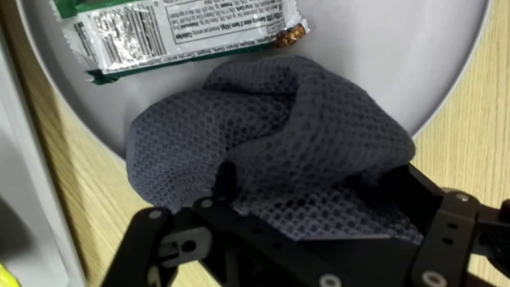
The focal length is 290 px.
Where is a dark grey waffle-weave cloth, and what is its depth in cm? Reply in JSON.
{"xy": [279, 118], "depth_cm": 14.2}
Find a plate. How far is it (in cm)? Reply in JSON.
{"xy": [395, 44], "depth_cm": 19.2}
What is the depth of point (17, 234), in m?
0.241
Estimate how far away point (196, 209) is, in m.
0.109
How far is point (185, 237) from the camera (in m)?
0.102
